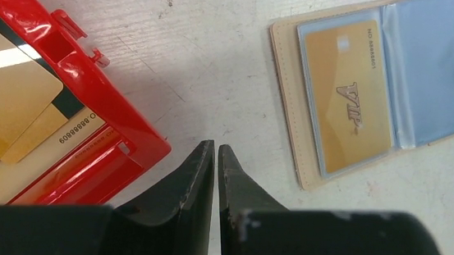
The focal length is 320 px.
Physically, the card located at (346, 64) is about 8.5 cm in length.
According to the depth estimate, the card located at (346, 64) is 19.3 cm from the camera.
